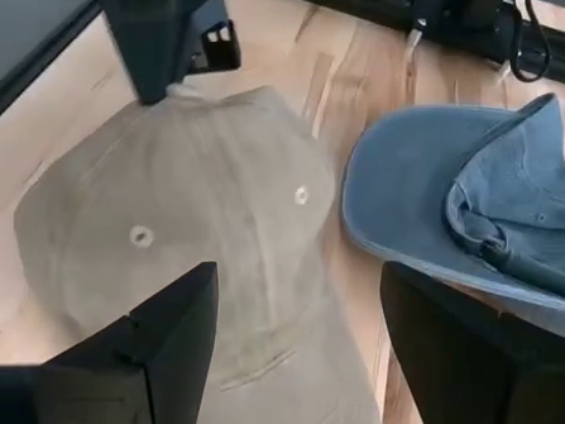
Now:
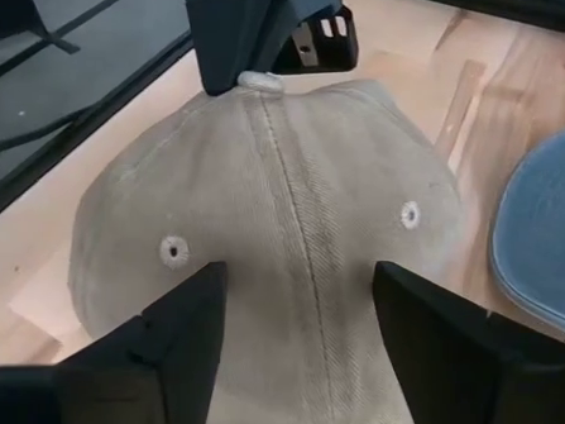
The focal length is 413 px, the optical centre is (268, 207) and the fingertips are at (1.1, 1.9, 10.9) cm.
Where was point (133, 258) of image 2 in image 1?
[107, 244]
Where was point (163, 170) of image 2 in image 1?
[119, 172]
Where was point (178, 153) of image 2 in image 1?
[128, 158]
